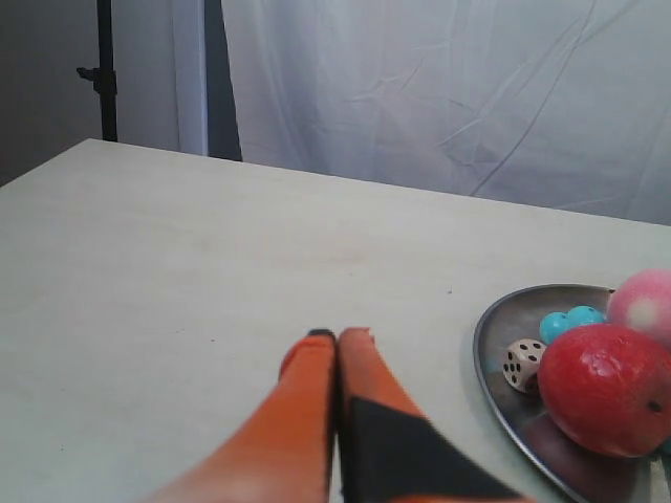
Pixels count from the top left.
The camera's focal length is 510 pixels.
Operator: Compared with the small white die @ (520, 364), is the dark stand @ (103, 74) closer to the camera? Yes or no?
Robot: no
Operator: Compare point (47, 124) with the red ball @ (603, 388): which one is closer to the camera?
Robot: Should be the red ball @ (603, 388).
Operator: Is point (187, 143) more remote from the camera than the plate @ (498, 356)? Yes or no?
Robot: yes
